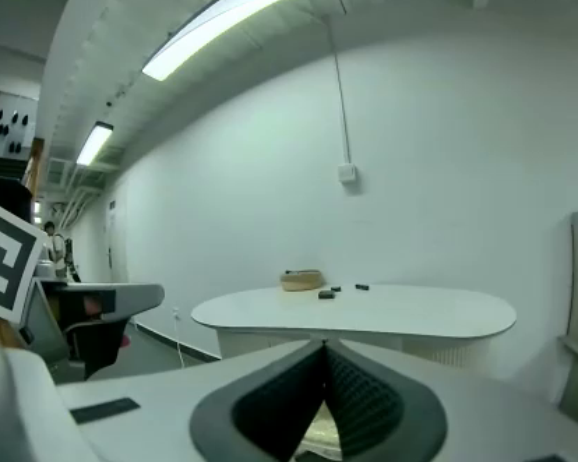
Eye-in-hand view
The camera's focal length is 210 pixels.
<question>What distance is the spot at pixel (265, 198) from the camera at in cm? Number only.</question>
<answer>135.1</answer>
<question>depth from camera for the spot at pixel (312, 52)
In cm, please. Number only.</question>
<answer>121.7</answer>
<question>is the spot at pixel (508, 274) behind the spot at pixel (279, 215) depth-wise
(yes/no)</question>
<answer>no</answer>
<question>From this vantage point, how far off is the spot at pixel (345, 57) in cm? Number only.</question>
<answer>108.7</answer>
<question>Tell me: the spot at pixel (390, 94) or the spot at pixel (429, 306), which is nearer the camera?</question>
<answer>spot at pixel (429, 306)</answer>
